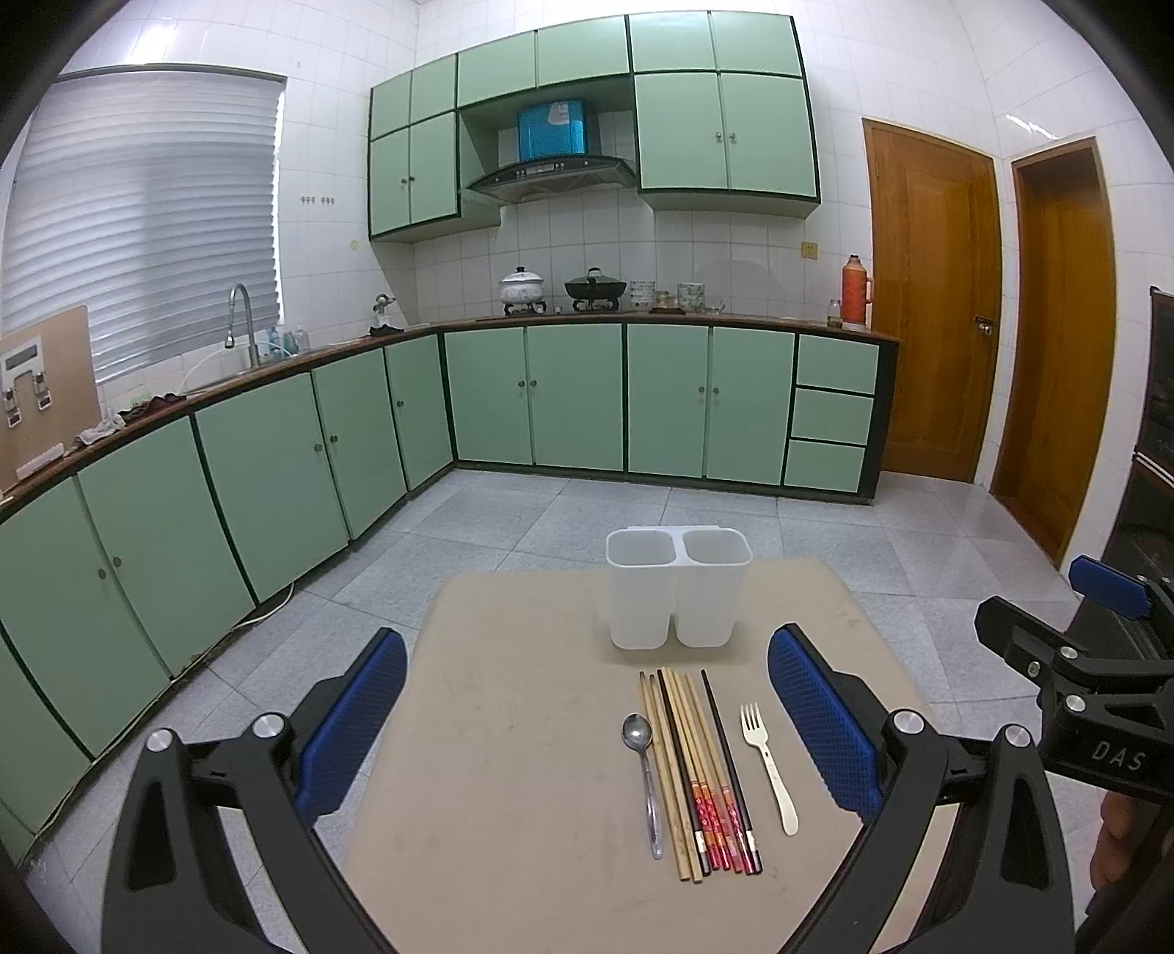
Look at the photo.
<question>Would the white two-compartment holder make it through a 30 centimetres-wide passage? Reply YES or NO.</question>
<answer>YES</answer>
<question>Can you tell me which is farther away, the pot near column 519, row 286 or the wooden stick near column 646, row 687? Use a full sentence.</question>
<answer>Comparing the pot near column 519, row 286 with the wooden stick near column 646, row 687, the object at greater depth is the pot.</answer>
